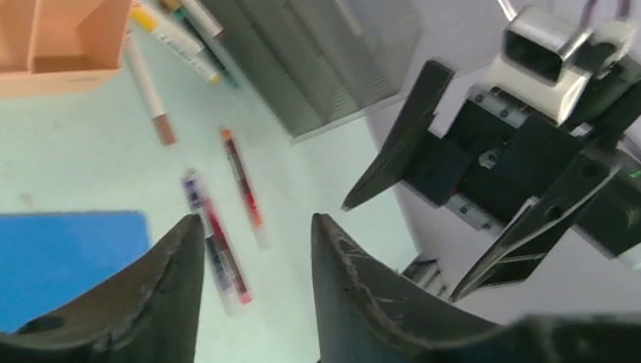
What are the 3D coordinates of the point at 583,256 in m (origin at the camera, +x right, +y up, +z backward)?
(0.391, -0.112, -0.810)

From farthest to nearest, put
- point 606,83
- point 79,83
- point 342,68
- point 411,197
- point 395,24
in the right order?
point 411,197, point 342,68, point 395,24, point 79,83, point 606,83

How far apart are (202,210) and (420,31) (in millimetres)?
295

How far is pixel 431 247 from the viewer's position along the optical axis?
0.921 m

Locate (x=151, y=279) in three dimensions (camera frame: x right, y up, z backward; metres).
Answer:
(-0.031, -0.018, -0.090)

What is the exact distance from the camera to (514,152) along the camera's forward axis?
362 millimetres

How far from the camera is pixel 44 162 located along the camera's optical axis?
0.375 metres

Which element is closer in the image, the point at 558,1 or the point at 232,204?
the point at 232,204

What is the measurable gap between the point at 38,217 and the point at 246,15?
1.053 ft

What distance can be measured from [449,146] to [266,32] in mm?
286

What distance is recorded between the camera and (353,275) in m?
0.096

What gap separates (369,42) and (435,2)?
7.7 cm

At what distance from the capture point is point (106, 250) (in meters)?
0.399

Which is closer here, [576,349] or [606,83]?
[576,349]

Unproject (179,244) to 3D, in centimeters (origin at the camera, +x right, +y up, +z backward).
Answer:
(-3.1, -1.4, -10.9)

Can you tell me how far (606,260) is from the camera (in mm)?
798

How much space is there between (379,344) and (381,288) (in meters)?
0.028

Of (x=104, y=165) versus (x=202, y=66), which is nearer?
(x=104, y=165)

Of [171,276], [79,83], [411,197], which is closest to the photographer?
[171,276]

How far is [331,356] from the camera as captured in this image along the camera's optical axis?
0.349 ft

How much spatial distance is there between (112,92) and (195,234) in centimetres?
37.7

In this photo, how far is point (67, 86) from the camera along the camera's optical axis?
1.282 ft

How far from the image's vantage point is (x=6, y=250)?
0.334 meters
